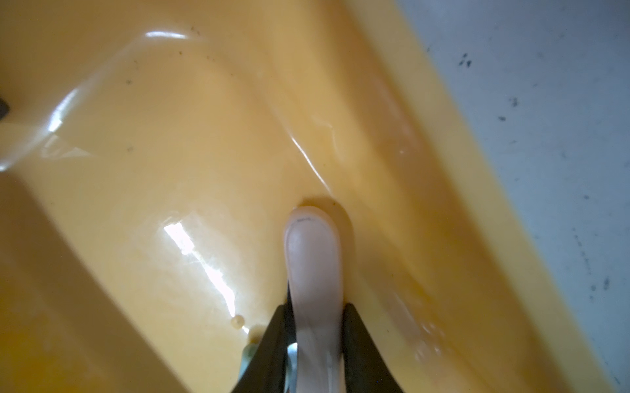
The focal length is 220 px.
> From the camera, how far is point column 121, row 251?
[A] 3.7 in [B] 2.0 in [C] 6.8 in [D] 12.6 in
A
> Camera-to-point column 502, row 366 range?
[A] 4.0 in [B] 8.6 in [C] 18.3 in [D] 39.0 in
A
> From the camera, how far is point column 293, row 269?
[A] 3.4 in [B] 2.5 in
A
> Depth estimate for point column 73, row 46, please.
[A] 2.1 in [B] 3.3 in [C] 1.3 in [D] 0.8 in
B
> Looking at this photo, what's the depth of point column 337, row 245?
[A] 3.5 in [B] 1.7 in
A
> What's the as-the-crow-flies distance from point column 121, row 251 to point column 249, row 100?
[A] 3.2 in [B] 0.9 in [C] 0.4 in [D] 1.7 in
A
> Please report the distance between the lens and point column 249, row 100.
[A] 2.2 in [B] 3.5 in
B
> Guess how far point column 294, row 33 is from the lens.
[A] 3.4 in [B] 2.1 in [C] 8.6 in [D] 5.4 in
A
